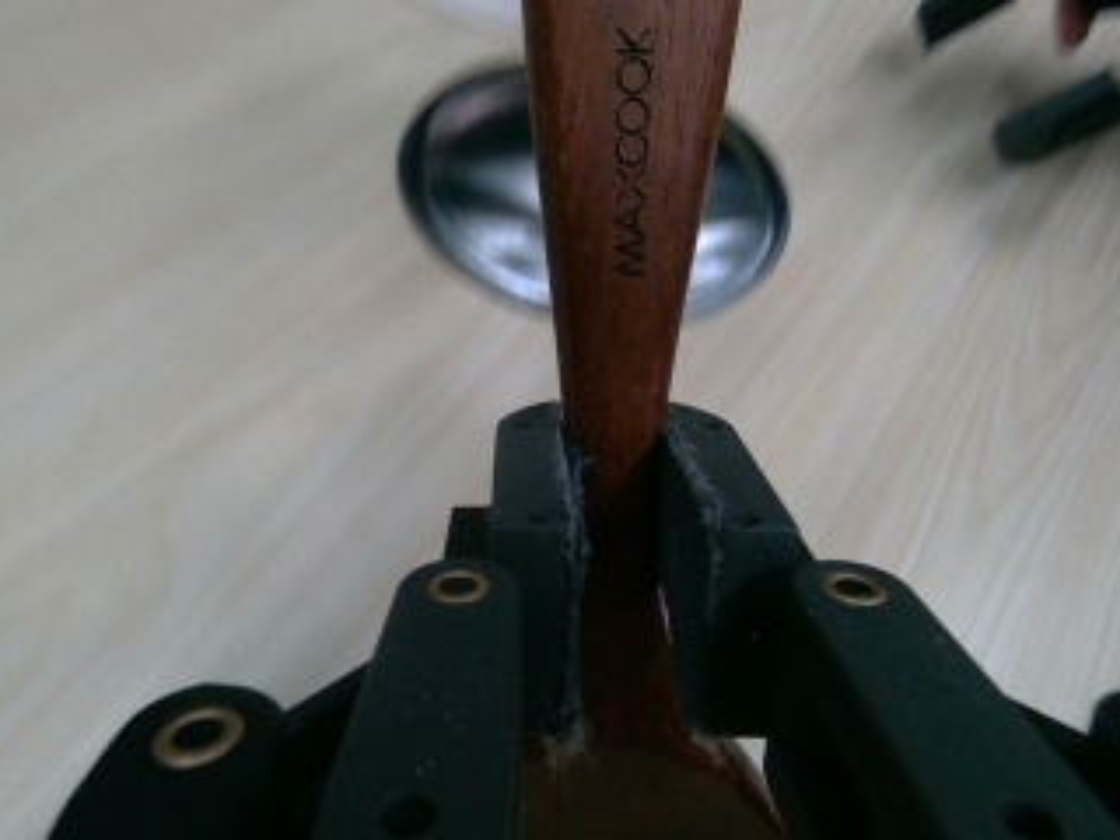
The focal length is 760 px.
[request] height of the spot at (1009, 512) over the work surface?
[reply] 0.000 metres
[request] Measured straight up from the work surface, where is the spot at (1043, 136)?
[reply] 0.036 metres
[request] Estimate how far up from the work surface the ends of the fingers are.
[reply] 0.092 metres
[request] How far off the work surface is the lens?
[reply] 0.190 metres
